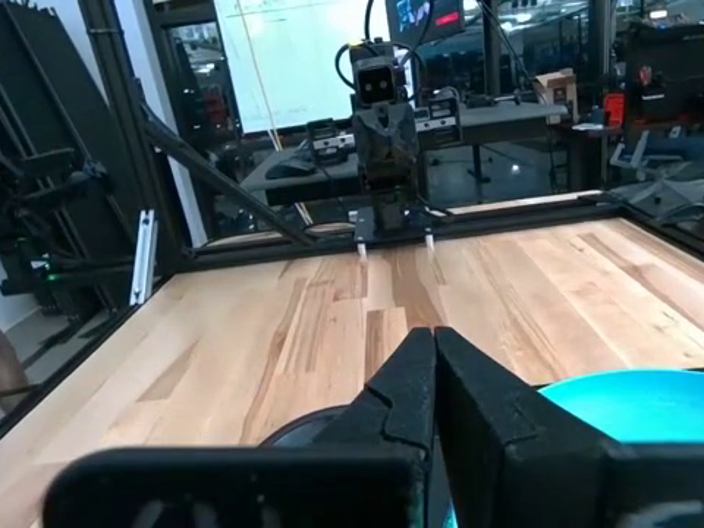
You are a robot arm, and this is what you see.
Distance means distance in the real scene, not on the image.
Between the point at (99, 181) and the point at (439, 383), the distance is 96.4 cm.
Between the point at (448, 129) and the point at (33, 357), the distance is 272.1 cm.
Between the point at (25, 241) and the point at (376, 65), the distance is 62.5 cm.
